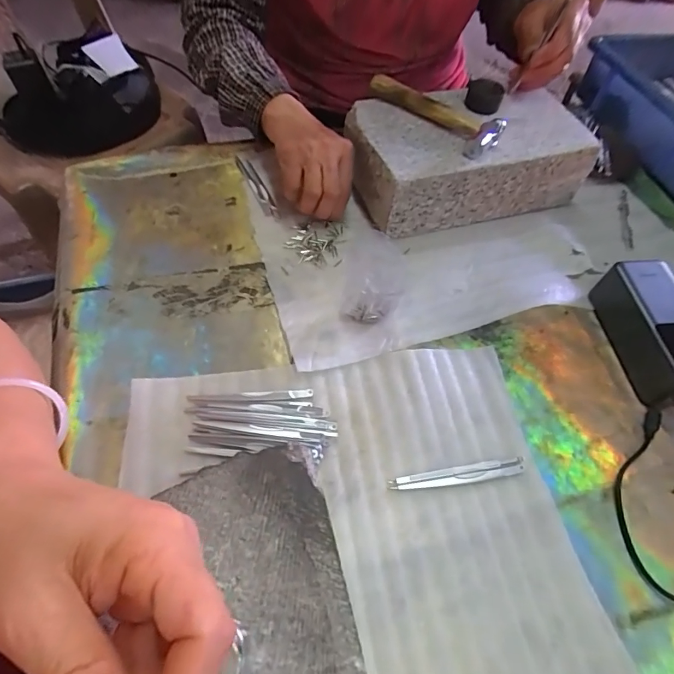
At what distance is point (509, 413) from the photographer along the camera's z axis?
365mm

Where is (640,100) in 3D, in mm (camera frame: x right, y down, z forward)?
(404, -315, 566)

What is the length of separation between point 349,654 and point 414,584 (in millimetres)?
82

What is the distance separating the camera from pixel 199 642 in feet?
0.452

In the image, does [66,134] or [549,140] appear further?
[66,134]

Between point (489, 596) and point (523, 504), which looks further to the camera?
point (523, 504)

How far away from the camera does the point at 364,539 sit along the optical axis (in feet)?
0.995

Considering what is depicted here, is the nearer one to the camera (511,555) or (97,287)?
(511,555)

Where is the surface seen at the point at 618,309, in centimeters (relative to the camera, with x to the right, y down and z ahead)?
(27.8, -2.7, 42.0)

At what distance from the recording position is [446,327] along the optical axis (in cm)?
39.9

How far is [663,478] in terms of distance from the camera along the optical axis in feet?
1.128

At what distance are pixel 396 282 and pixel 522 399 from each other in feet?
0.529

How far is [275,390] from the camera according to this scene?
356mm

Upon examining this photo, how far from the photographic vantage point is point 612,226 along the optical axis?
50.5cm

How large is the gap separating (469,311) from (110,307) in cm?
34.1

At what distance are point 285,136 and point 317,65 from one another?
0.279 m

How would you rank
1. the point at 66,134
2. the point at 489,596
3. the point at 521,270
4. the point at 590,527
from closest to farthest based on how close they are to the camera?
the point at 489,596, the point at 590,527, the point at 521,270, the point at 66,134

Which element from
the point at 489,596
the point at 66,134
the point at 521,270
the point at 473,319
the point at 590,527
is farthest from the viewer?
the point at 66,134

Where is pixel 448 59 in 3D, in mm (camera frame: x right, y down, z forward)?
(180, -447, 684)

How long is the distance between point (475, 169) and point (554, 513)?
0.315 metres

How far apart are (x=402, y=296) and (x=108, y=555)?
0.331 metres

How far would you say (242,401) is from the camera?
0.349m

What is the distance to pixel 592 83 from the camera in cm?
63.6
